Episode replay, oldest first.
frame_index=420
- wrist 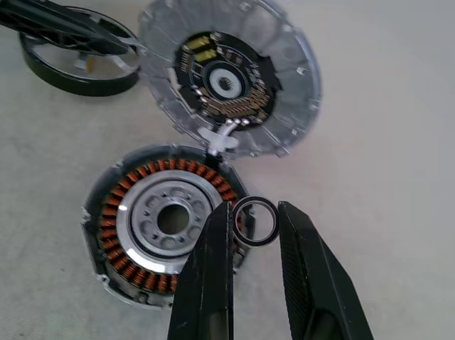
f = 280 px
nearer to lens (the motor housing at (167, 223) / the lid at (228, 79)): the lid
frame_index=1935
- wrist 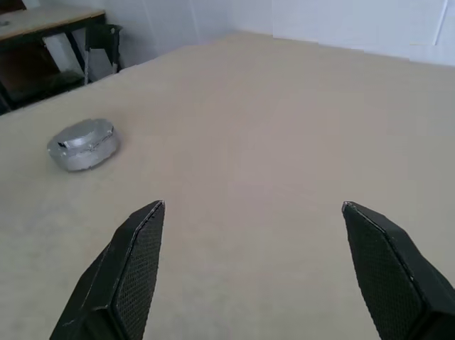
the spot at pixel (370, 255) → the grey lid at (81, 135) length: 401 millimeters
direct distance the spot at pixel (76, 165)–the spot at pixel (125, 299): 373 millimeters
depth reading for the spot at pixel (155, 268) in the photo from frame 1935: 92 millimeters
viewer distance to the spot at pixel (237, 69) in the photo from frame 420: 116 millimeters
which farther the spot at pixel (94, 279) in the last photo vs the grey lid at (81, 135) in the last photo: the grey lid at (81, 135) in the last photo
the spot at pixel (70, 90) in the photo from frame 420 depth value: 184 millimeters
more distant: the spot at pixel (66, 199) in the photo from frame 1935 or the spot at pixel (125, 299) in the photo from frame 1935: the spot at pixel (66, 199) in the photo from frame 1935
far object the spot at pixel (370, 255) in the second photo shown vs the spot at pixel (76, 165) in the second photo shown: the spot at pixel (76, 165) in the second photo shown
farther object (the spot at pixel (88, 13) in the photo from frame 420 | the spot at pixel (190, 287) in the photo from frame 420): the spot at pixel (88, 13) in the photo from frame 420
